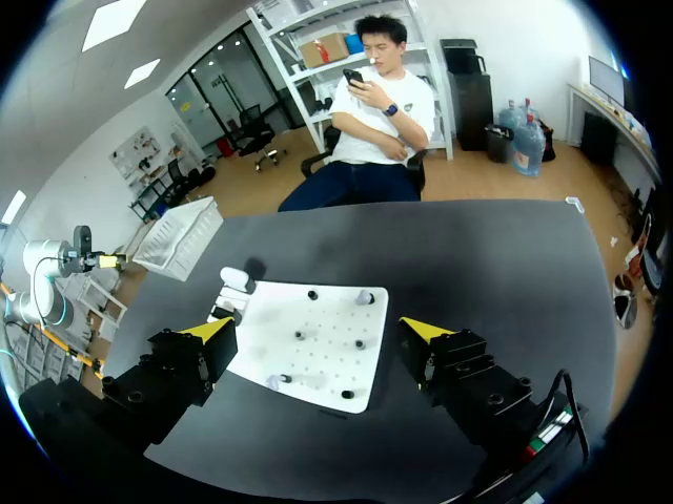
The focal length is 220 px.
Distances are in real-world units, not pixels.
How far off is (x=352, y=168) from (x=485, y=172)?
117.7 centimetres

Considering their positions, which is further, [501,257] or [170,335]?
[501,257]

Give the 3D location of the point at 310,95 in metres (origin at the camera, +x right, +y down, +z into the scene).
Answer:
(-0.148, -1.661, 2.062)

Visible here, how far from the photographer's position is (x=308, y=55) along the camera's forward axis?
3.603 feet

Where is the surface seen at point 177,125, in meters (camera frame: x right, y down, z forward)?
(-2.949, -2.401, 3.274)

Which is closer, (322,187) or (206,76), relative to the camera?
(322,187)

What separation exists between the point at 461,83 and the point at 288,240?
1.79 meters

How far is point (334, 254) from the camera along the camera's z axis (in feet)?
1.16

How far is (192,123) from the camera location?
3.41 meters

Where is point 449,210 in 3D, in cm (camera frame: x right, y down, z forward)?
(20.6, -5.6, 32.2)

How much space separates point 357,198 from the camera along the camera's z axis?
93.0 centimetres

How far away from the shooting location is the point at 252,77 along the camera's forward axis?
9.089 feet

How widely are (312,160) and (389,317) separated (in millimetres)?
953

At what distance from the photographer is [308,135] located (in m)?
3.06

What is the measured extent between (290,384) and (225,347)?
180 mm

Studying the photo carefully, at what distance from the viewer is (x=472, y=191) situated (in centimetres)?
124.8

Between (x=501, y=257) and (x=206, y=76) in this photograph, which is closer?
(x=501, y=257)

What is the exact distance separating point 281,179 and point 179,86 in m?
3.26

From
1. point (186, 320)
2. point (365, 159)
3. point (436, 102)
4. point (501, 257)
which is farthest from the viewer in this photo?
point (436, 102)

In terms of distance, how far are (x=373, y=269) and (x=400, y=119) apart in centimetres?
62.3

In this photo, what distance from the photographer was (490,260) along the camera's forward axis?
0.786 feet

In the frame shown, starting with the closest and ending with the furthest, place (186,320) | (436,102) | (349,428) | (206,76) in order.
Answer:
(349,428), (186,320), (436,102), (206,76)

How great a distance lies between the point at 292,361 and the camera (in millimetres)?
252
